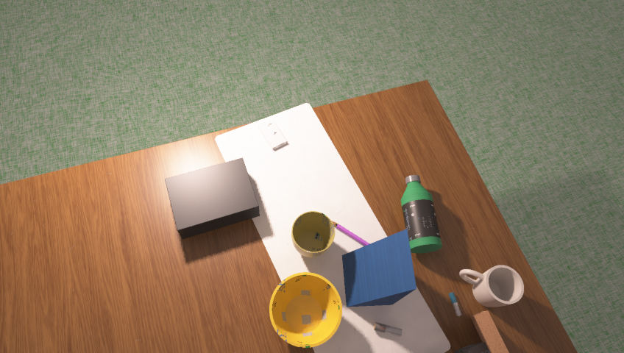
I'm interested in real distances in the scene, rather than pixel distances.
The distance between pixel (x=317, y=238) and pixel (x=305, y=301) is 12.4cm.
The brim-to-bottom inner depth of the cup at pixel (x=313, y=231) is 7.2cm.
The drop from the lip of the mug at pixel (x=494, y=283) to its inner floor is 7.0cm.
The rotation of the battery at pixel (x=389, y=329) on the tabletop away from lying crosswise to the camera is 13 degrees.
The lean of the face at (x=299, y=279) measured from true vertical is 19 degrees.
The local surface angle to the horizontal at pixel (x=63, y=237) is 0 degrees.
